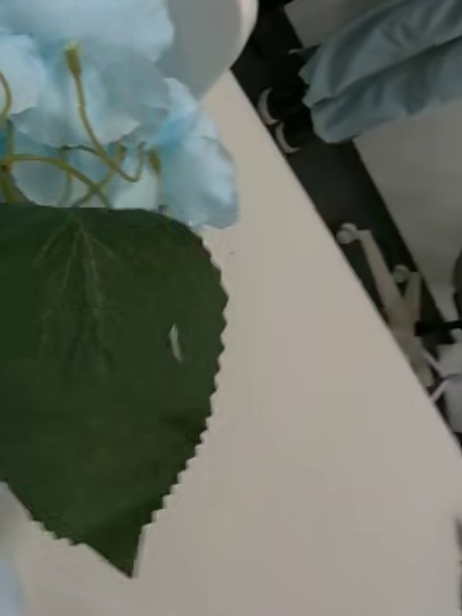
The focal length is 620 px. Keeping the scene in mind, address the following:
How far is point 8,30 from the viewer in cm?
16.8

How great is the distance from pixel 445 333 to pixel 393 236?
0.49 meters

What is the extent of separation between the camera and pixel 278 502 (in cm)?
38.7

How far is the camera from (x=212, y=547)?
1.101ft

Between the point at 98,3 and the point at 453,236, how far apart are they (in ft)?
7.41

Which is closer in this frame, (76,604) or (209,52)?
(209,52)

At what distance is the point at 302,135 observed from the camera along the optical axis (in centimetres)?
184.3

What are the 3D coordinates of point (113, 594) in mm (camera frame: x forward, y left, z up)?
(280, 54, -132)

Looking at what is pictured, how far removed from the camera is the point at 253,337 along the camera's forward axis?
1.272 feet

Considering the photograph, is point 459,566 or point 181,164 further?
point 459,566

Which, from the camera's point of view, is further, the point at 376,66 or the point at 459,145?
the point at 459,145

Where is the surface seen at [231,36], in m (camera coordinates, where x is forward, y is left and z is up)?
(0.215, 0.000, 0.095)

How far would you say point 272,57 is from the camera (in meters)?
1.83

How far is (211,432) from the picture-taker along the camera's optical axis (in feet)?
1.14

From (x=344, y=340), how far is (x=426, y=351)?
6.529ft

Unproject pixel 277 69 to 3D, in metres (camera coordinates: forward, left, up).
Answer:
(1.849, -0.138, 0.714)

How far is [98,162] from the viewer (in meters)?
0.19

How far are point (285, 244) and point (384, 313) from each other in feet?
5.74

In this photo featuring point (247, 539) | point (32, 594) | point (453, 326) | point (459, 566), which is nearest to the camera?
point (32, 594)

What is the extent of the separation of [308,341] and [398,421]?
0.496ft

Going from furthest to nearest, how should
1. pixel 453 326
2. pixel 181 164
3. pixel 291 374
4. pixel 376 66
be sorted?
1. pixel 453 326
2. pixel 376 66
3. pixel 291 374
4. pixel 181 164

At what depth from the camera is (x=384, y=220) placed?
228.8 cm

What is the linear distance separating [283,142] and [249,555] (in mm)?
1597
